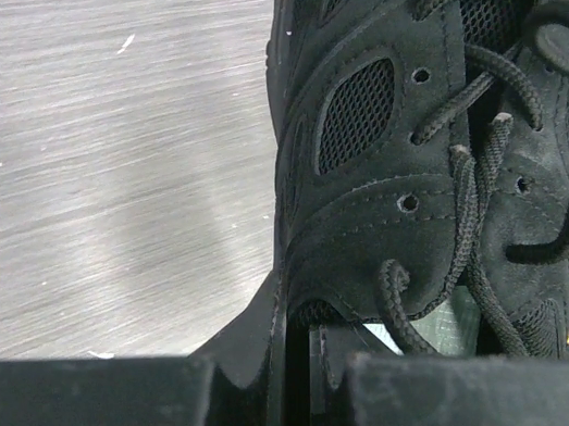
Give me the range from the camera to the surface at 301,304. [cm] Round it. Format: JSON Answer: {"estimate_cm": 10}
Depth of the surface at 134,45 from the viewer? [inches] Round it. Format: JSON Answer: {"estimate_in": 18}
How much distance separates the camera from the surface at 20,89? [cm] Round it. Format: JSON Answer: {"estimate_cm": 42}
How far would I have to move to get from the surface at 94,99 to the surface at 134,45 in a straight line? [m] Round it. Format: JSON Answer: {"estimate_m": 0.07}
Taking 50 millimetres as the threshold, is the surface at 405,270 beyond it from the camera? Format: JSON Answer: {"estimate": true}
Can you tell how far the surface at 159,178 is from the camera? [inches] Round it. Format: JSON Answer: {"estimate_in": 18}
